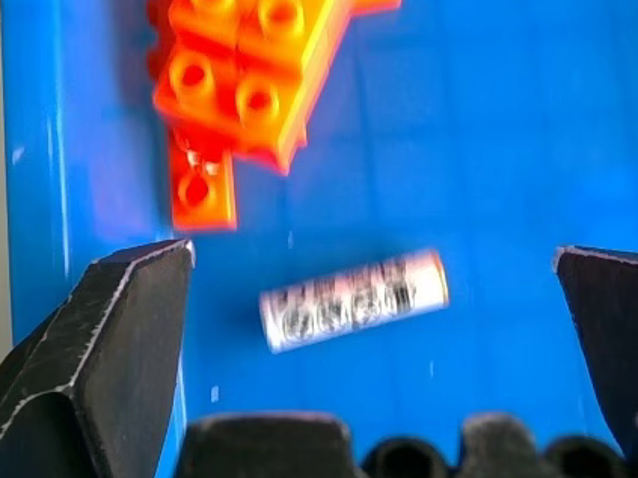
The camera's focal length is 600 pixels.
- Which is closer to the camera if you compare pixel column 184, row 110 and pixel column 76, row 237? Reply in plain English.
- Measured from the camera, the closer of pixel column 184, row 110 and pixel column 76, row 237 is pixel column 76, row 237.
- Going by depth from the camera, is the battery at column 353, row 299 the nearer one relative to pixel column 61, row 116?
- No.
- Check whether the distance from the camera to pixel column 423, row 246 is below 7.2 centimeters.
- No.
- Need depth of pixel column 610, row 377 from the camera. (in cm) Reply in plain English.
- From the viewpoint of this photo, pixel column 610, row 377 is 8.7 centimeters away.
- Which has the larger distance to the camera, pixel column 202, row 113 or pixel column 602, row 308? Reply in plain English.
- As for pixel column 202, row 113 and pixel column 602, row 308, the farther away is pixel column 202, row 113.
